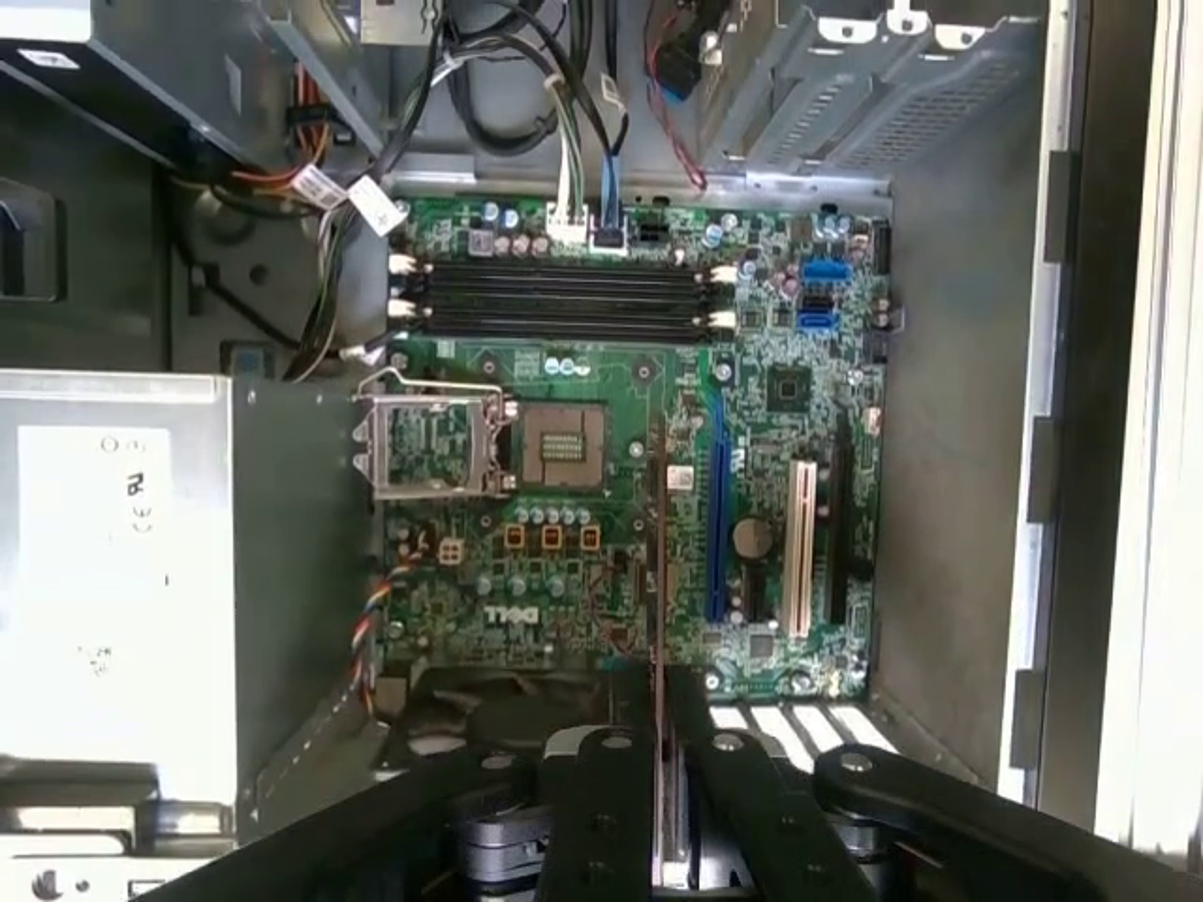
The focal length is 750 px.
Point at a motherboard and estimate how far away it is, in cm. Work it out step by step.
Position in the image: (679, 365)
Endpoints: (633, 654), (647, 207)
Apparent size = sqrt((647 - 633)**2 + (654 - 207)**2) = 447 px
Real size ~ 21.8 cm
Distance from the camera = focal length * real size / apparent size = 750 * 21.8 / 447 = 36.6 cm
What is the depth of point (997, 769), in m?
0.23
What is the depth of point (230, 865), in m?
0.08
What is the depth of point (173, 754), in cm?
22.2
